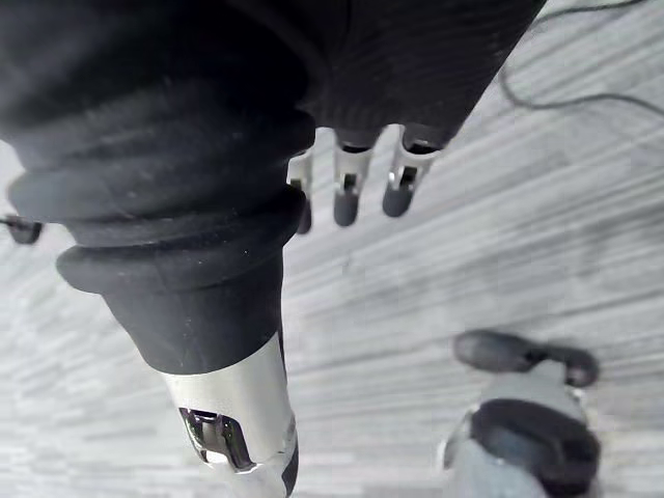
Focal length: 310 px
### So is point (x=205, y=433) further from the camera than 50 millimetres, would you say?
yes

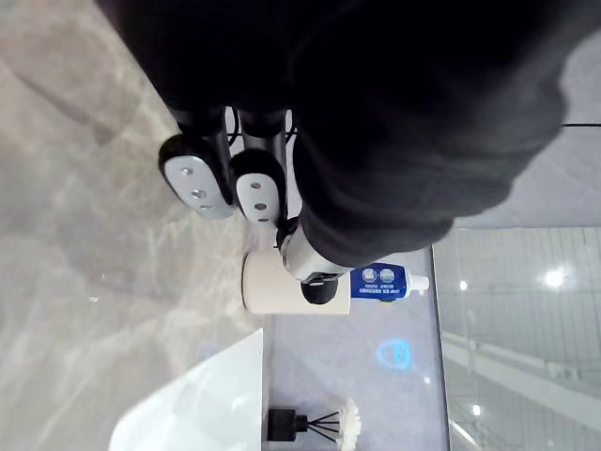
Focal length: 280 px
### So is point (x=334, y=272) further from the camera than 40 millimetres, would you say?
yes

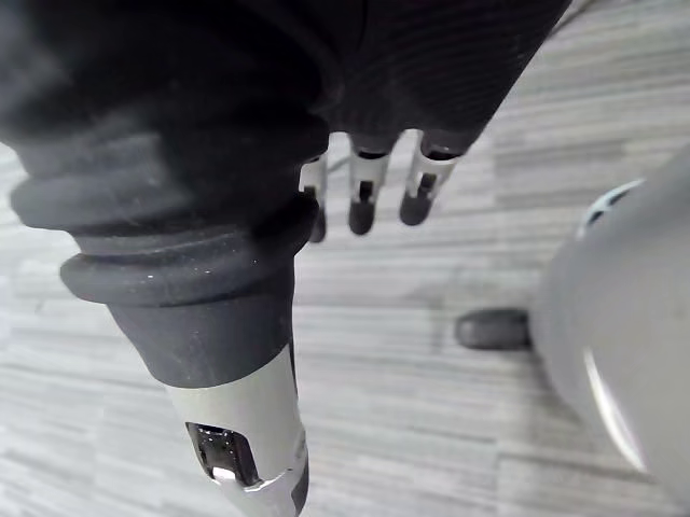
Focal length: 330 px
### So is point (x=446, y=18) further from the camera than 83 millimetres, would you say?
no

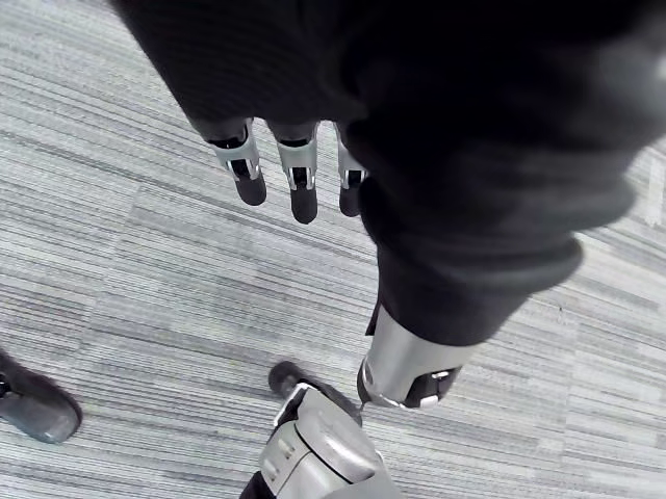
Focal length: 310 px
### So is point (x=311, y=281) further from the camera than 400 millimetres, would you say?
yes

